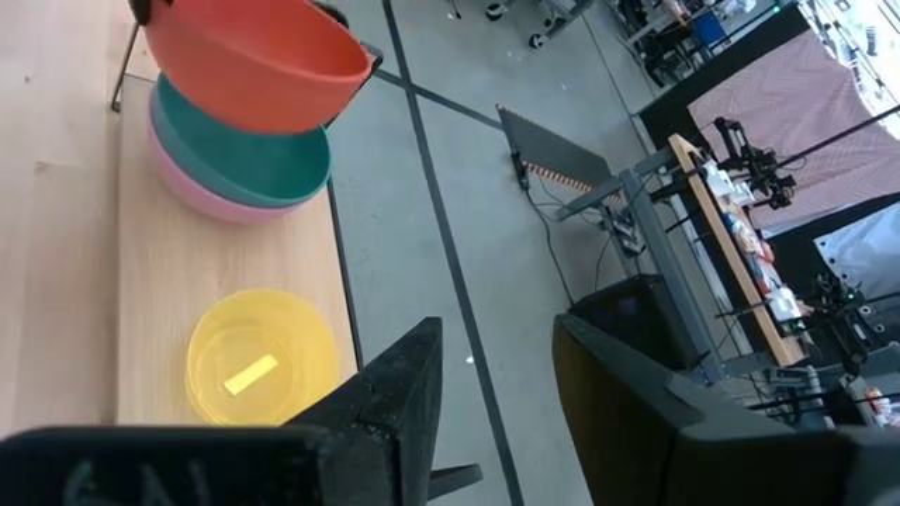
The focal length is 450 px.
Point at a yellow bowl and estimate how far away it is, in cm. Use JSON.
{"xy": [260, 374], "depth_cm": 38.1}
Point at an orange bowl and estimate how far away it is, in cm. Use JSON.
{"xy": [217, 42], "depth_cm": 25.4}
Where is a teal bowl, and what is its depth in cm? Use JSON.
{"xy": [263, 170], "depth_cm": 43.0}
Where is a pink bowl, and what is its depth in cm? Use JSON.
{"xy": [245, 215], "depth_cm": 37.6}
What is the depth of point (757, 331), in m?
2.122
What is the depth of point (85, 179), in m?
0.393
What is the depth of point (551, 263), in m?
2.552
